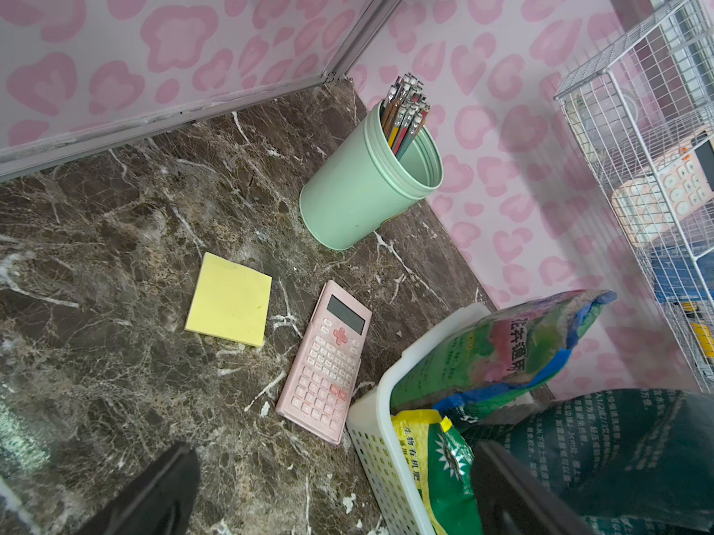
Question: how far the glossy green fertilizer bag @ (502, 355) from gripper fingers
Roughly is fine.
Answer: Roughly 0.22m.

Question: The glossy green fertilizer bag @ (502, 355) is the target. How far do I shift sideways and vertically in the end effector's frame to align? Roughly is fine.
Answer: Right 0.14m, down 0.09m.

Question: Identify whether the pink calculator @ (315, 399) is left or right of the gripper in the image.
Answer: Left.

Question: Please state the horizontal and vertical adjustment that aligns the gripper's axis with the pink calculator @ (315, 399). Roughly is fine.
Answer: Left 0.02m, down 0.17m.

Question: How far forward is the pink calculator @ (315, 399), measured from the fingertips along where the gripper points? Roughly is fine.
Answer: Roughly 0.18m.

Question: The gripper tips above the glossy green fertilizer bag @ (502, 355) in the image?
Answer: No.

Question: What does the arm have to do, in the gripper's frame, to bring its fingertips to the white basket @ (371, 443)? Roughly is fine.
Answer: Right 0.04m, down 0.19m, forward 0.15m.

